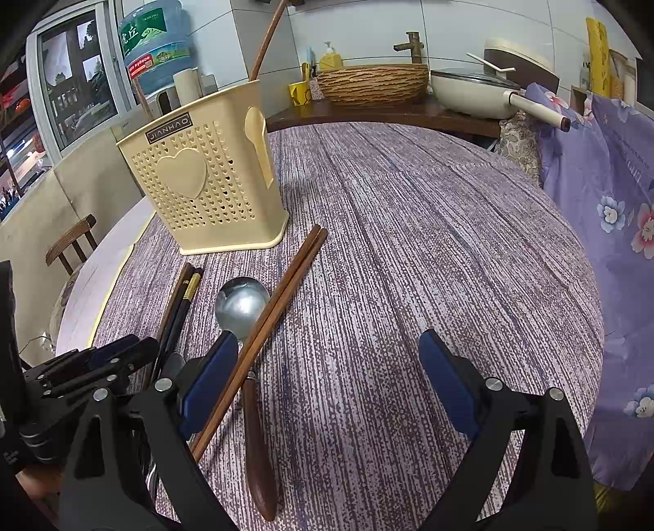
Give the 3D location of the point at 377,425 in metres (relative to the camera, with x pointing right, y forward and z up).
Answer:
(0.028, 0.118, -0.091)

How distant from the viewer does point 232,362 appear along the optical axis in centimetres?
10.0

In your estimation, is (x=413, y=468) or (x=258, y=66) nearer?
(x=413, y=468)

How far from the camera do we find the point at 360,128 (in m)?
0.493

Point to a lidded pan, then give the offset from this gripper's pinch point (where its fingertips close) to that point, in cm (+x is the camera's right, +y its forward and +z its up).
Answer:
(469, 90), offset (35.5, 31.3, 47.2)

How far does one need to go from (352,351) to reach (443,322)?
0.215 feet

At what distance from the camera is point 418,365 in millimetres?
139

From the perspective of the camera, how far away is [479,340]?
0.140m

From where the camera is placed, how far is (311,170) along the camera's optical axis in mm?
351

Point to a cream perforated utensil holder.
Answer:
(204,184)

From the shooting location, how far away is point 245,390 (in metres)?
0.136

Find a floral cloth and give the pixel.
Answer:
(604, 163)

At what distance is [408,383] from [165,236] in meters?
0.340

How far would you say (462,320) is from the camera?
0.154 meters

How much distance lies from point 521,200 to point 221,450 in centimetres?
38.7

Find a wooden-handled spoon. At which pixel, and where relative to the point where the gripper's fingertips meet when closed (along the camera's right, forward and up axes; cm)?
(257,449), offset (-4.1, -2.1, -6.8)

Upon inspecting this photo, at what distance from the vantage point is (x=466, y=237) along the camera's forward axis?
8.16 inches

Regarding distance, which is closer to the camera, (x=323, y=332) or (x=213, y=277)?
(x=323, y=332)

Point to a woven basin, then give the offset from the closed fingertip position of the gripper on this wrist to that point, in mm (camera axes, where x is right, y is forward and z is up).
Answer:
[372, 83], offset (122, 432, 538)

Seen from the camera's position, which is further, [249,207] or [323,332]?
[249,207]

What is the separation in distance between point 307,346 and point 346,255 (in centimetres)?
8.9

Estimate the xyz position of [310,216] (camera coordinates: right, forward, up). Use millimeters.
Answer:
(-19, 268, 51)
